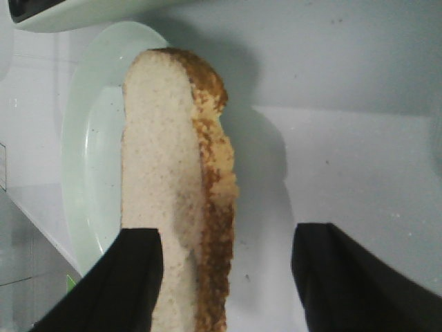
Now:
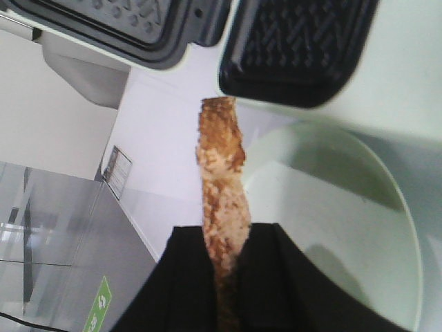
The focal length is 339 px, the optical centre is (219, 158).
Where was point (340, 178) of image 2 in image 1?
hidden
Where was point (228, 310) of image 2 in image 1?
moved
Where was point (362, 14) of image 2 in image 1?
out of view
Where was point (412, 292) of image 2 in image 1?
hidden
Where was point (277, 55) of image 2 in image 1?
out of view
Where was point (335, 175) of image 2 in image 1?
hidden
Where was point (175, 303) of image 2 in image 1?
on the gripper
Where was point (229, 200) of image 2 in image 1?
moved
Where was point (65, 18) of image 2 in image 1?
out of view
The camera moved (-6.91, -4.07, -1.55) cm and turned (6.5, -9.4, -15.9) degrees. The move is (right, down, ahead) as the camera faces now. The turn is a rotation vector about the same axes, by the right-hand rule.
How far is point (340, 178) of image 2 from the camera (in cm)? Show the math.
In image 1: hidden, so can't triangulate
Depth by eye ≈ 22.5 cm
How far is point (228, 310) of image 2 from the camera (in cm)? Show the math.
In image 1: it moved, so can't triangulate
Depth by eye ≈ 9.3 cm
